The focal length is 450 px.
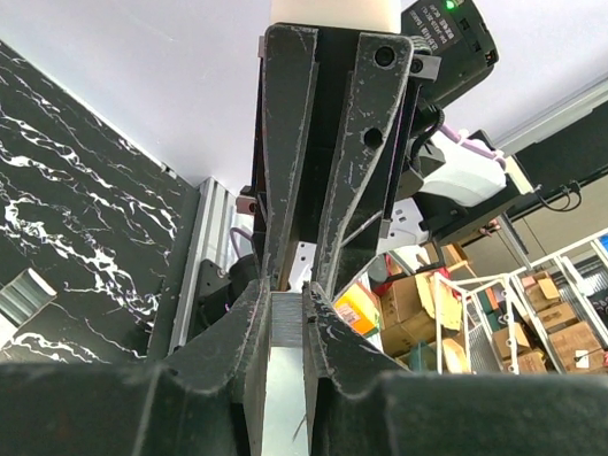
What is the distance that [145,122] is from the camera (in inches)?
30.03

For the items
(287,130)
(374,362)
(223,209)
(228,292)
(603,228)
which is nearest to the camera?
(374,362)

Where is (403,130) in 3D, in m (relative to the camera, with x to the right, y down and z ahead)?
(0.046, -0.045, 0.210)

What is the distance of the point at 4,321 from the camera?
409 mm

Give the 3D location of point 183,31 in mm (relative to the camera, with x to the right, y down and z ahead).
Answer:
(-182, -297, 670)

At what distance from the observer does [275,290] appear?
0.521ft

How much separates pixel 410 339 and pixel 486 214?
7.482 feet

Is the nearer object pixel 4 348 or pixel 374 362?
pixel 374 362

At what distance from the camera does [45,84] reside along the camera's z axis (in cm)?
63.0

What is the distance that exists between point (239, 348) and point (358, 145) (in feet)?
0.365

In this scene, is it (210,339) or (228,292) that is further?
(228,292)

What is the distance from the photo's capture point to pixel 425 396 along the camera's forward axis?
0.107 ft

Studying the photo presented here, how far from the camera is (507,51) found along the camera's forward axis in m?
0.724

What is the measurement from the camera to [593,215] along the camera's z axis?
362.7cm

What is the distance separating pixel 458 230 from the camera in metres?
0.536

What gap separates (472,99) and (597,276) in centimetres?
334.4

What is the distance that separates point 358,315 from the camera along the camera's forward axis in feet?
3.077

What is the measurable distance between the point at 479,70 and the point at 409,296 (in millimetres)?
2576

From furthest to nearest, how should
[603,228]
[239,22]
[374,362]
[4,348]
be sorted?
[603,228] → [239,22] → [4,348] → [374,362]

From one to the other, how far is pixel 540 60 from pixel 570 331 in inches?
124.32

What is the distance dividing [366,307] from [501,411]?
945 millimetres

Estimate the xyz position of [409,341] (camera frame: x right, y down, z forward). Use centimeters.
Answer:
(62.4, 67.3, 266.3)

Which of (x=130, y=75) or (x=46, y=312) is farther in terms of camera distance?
(x=130, y=75)
